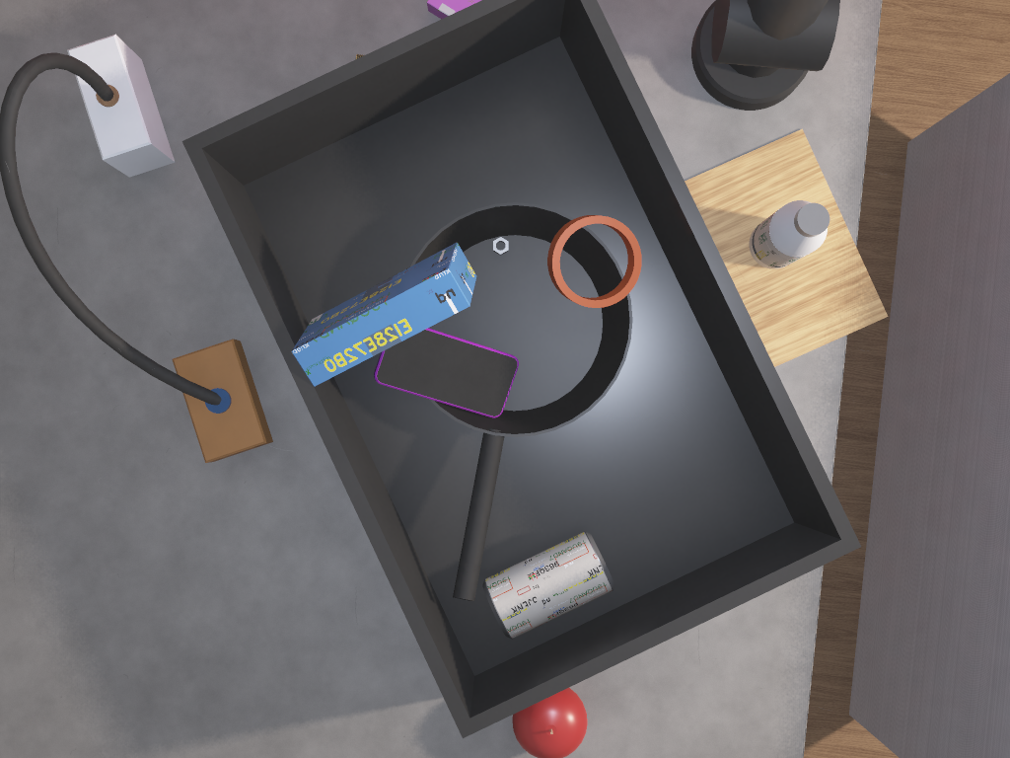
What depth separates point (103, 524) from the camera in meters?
1.20

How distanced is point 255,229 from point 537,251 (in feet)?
0.95

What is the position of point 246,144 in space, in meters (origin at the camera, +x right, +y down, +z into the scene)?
(-0.248, -0.224, 1.085)

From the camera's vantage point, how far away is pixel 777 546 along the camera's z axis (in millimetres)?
1122

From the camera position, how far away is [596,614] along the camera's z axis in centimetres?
119.2

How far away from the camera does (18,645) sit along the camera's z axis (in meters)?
1.19

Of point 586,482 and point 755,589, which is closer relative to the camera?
point 755,589

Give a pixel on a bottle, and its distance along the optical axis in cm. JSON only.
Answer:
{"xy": [789, 234], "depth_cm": 107.9}

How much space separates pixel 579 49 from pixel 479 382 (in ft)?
1.15

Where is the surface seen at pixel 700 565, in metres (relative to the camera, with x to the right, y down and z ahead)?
(0.206, 0.196, 1.194)

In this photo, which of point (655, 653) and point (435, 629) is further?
point (655, 653)

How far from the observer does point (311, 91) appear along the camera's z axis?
104.2 centimetres

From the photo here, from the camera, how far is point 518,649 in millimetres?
1190

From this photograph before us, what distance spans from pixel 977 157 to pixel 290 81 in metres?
1.04

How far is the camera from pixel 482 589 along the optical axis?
1.19 meters

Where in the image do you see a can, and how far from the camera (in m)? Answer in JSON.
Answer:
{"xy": [547, 585], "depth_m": 1.127}

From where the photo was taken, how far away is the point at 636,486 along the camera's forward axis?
119.6 cm

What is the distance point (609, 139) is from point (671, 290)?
0.571 feet
